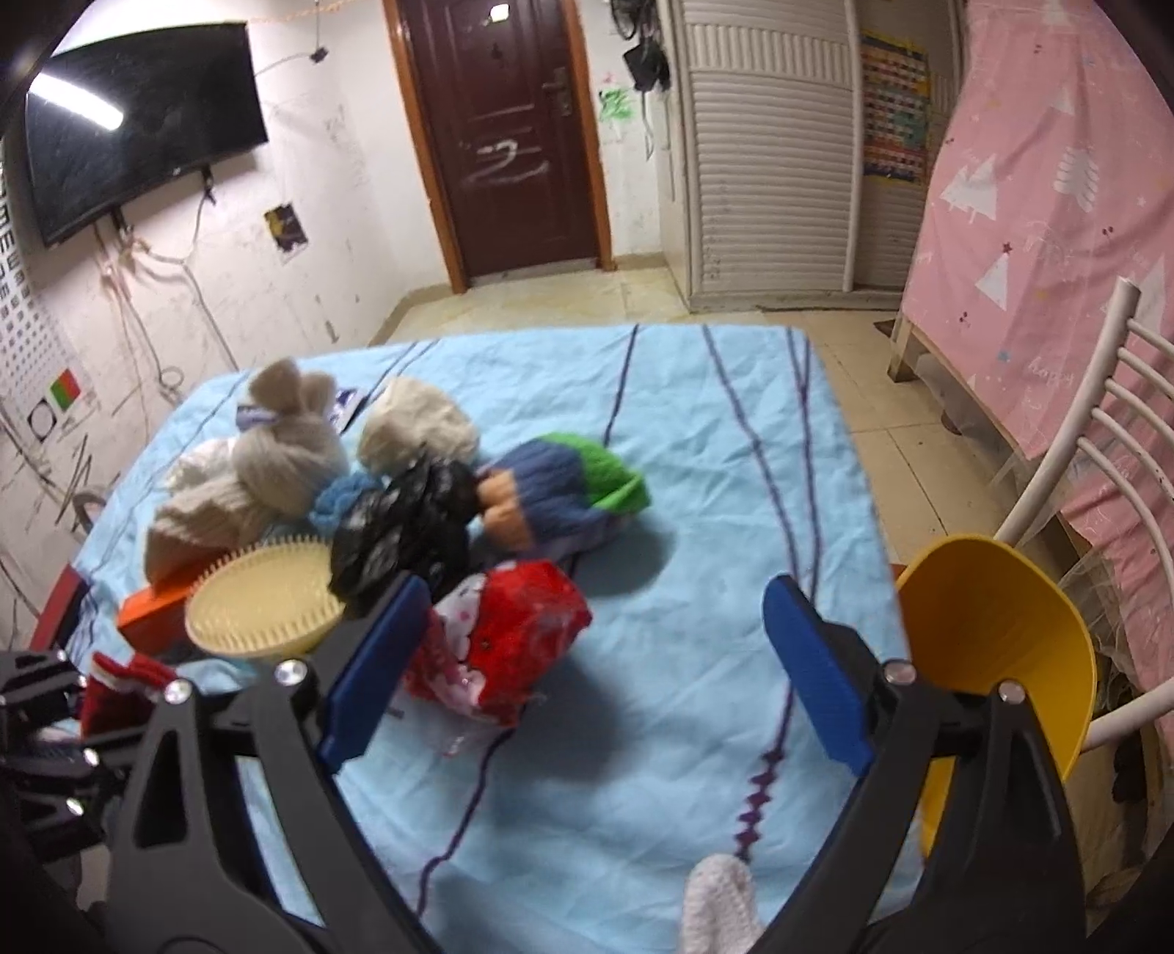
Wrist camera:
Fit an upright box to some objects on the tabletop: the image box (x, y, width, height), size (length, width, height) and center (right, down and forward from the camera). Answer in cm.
blue and green knit hat: [491, 433, 160, 126]; [4.5, 3.8, 3.2]; [-0.4, 0.8, 16.4] cm

